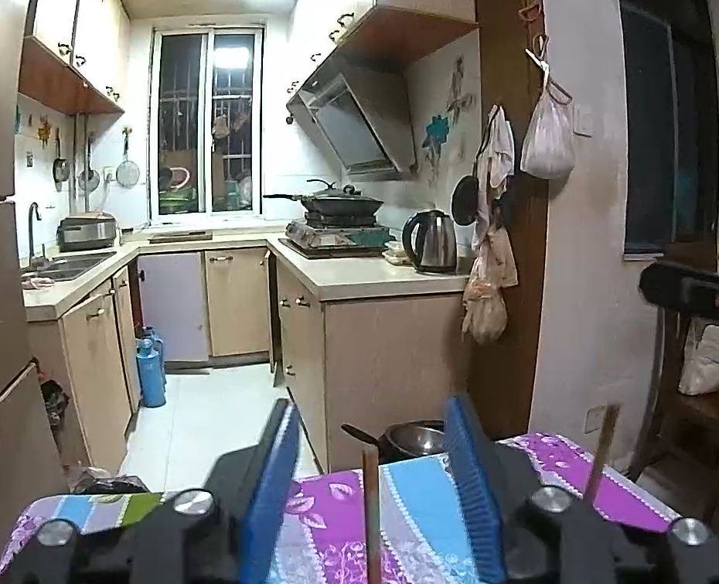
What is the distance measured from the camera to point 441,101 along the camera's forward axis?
174.3 centimetres

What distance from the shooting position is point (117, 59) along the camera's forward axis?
2324 millimetres

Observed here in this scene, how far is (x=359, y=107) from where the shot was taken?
1.909 m

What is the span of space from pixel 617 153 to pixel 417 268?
2.590 feet

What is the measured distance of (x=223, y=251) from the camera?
2.703 metres

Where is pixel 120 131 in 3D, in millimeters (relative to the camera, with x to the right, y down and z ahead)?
(-1579, -1058, 2732)

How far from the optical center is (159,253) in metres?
2.617

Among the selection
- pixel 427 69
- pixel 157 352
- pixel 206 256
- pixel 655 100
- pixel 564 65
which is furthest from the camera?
pixel 206 256

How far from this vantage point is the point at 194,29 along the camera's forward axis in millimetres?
2780

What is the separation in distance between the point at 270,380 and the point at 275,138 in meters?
1.614

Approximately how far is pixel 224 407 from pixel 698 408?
2.138m

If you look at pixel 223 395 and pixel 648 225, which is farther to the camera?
pixel 223 395

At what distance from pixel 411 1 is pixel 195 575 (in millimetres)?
1582

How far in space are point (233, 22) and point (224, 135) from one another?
0.821 metres

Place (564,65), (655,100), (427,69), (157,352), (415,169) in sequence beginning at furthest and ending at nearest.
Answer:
1. (157,352)
2. (415,169)
3. (427,69)
4. (655,100)
5. (564,65)

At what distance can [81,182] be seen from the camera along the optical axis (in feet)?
8.717

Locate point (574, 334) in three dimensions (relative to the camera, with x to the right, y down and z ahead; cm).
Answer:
(66.7, 13.1, 136.5)

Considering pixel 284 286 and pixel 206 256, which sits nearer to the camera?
pixel 284 286

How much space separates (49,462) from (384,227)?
1.567m

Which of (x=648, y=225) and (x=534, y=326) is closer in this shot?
(x=534, y=326)

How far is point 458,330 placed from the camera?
61.34 inches

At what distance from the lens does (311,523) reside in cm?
48.7

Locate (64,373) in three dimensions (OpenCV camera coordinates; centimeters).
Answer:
(-89.7, 24.4, 122.7)
